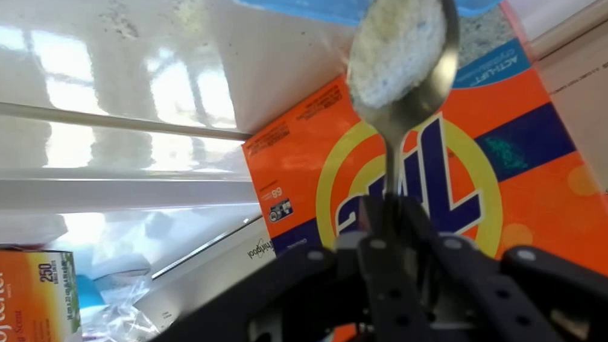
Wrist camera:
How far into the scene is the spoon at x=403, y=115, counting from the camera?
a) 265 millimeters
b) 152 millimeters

b)

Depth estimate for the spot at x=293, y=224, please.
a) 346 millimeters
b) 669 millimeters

a)

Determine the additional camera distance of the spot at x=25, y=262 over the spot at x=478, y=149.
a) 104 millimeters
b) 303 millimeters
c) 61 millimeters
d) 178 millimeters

d)

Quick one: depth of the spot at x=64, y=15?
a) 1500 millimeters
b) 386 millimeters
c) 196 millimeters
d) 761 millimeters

c)

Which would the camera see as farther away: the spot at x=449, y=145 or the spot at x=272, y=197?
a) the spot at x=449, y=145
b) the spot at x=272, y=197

b)

